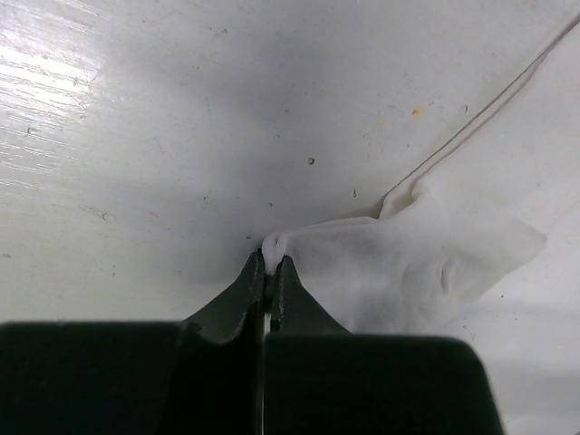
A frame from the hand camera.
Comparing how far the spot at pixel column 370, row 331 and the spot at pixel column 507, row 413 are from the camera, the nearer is the spot at pixel column 370, row 331.
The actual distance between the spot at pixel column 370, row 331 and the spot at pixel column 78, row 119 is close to 0.175 meters.
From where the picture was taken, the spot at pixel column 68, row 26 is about 0.091 meters away.
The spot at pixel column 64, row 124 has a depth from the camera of 0.103 meters.
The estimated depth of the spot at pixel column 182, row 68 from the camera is 0.103 meters.
